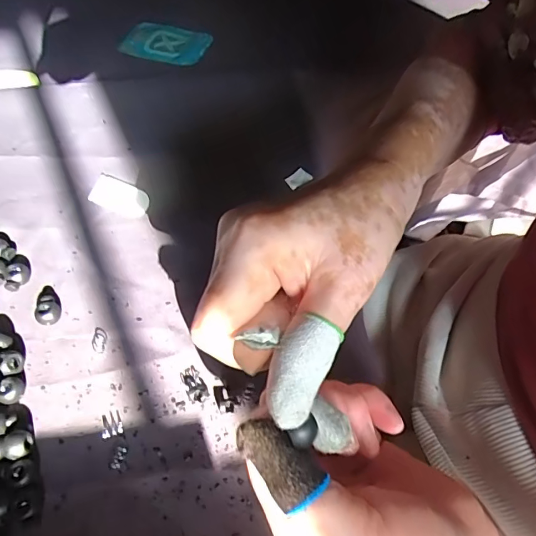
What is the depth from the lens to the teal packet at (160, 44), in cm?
49.1
